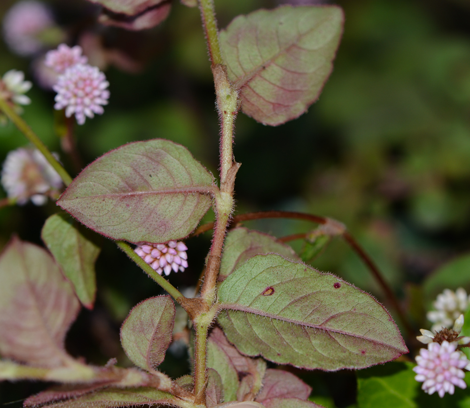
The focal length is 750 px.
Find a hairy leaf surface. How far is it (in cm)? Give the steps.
Position in the image: (304, 317)
Edge pixels: (219, 292), (405, 347)
Apparent span = sqrt((405 - 219)^2 + (347 - 292)^2) = 194 px
Physical span: about 2.5 cm
Depth = focal length * physical span / apparent span = 750 * 2.5 / 194 = 9.7 cm
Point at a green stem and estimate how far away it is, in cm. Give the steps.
Position in the image: (150, 270)
Edge pixels: (116, 241), (183, 297)
Apparent span = sqrt((183 - 116)^2 + (297 - 241)^2) = 87 px
Physical span: about 1.2 cm
Depth = focal length * physical span / apparent span = 750 * 1.2 / 87 = 10.3 cm
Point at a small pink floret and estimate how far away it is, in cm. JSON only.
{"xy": [82, 92], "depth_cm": 11.9}
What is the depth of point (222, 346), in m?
0.10
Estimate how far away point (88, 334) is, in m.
0.16
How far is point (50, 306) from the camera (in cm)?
9.1
